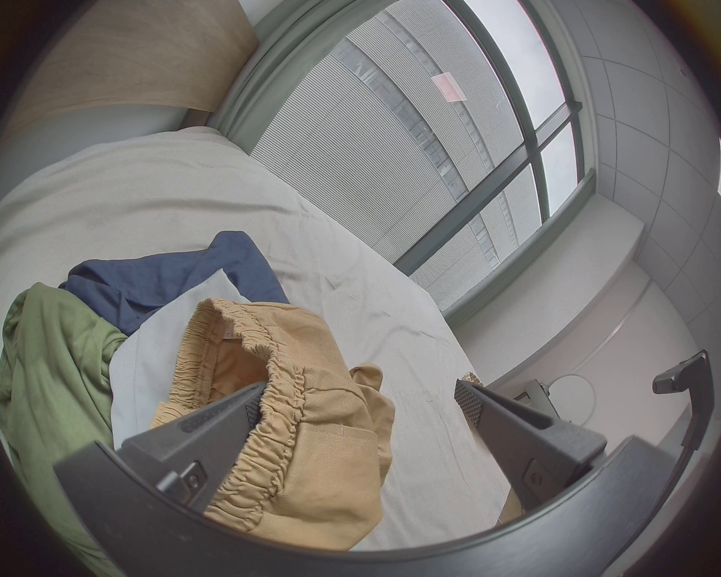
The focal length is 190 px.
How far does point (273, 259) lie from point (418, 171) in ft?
3.916

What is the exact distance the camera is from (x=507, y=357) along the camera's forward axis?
1628 mm

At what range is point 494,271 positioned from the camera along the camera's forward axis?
175.0 centimetres

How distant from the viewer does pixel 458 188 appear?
1.296 meters

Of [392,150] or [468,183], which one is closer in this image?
[392,150]

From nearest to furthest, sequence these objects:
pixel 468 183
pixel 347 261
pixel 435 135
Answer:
pixel 347 261, pixel 435 135, pixel 468 183

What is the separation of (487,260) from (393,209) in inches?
45.57

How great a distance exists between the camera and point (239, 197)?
455mm

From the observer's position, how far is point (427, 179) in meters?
1.205

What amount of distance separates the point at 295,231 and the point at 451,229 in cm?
123.9

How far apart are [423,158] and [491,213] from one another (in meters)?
0.794

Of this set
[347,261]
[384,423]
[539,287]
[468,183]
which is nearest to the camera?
[384,423]

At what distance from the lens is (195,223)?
0.284m

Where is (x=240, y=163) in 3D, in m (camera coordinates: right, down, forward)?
(-0.484, -0.504, 0.618)

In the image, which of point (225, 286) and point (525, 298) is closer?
point (225, 286)

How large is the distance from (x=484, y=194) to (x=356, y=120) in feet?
3.523

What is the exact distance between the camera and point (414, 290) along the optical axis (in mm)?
1351

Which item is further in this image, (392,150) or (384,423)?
(392,150)

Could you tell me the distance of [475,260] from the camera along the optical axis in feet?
5.564

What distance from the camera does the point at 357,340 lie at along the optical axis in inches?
17.65

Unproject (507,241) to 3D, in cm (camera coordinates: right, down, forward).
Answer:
(146.8, -47.7, 163.3)

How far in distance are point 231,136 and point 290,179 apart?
403 millimetres

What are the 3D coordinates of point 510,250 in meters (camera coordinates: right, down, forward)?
(1.567, -0.402, 1.714)
